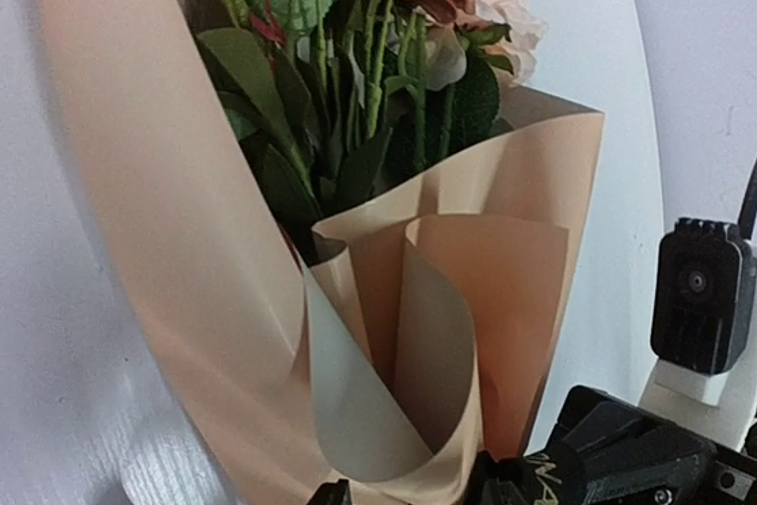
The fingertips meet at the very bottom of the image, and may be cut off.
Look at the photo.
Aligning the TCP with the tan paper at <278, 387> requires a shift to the left.
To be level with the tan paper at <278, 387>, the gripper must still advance 1.9 centimeters.
